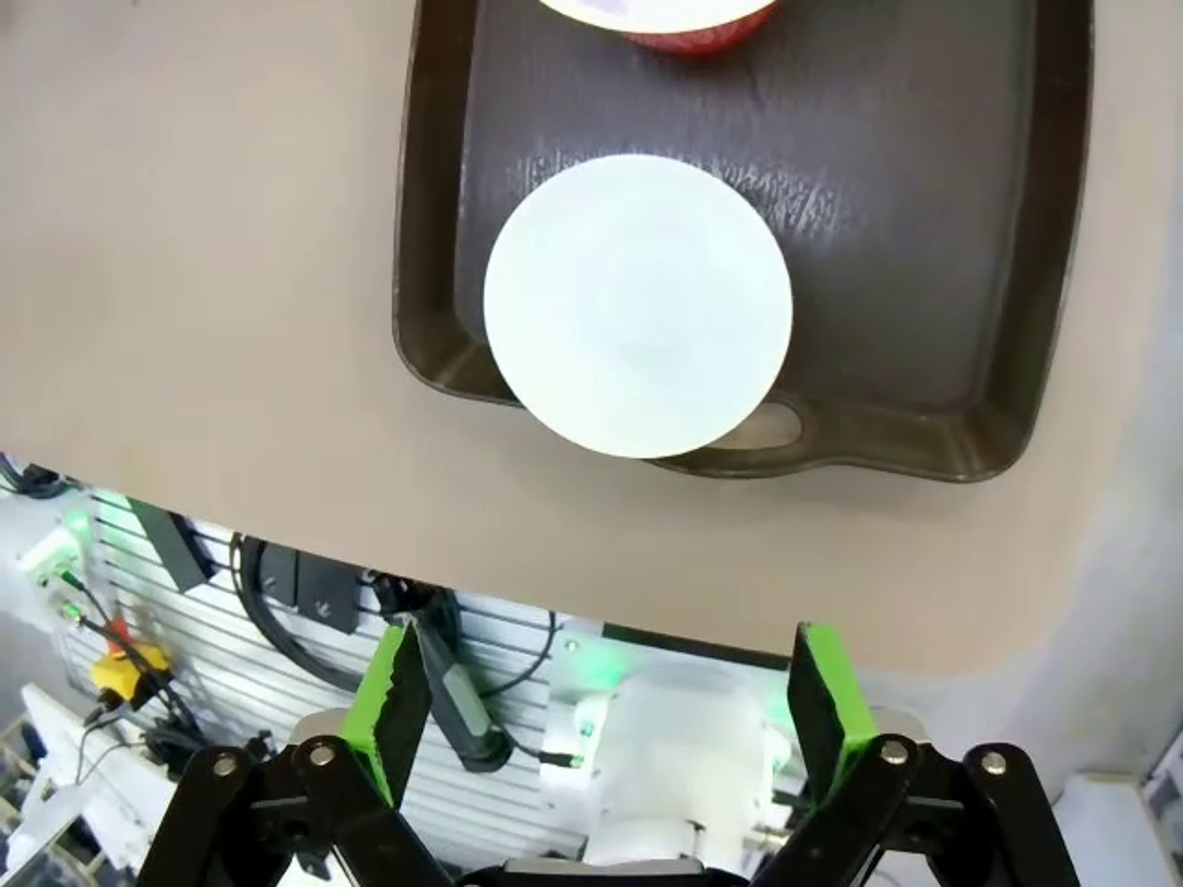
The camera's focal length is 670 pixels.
What's the actual width across the bowl at x=638, y=305? Tell me briefly.
The physical width of the bowl at x=638, y=305 comes out to 4.4 inches.
Work out how far the bowl at x=638, y=305 is from the camera's viewpoint. Tell me briefly.
From the lens, the bowl at x=638, y=305 is about 9.3 inches away.
